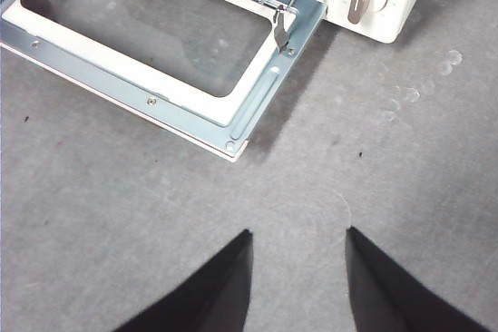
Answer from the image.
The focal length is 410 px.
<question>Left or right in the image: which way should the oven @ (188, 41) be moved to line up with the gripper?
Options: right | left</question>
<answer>right</answer>
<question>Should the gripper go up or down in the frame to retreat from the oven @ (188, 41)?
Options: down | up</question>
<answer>down</answer>
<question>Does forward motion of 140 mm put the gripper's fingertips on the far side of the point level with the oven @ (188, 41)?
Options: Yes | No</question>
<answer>No</answer>
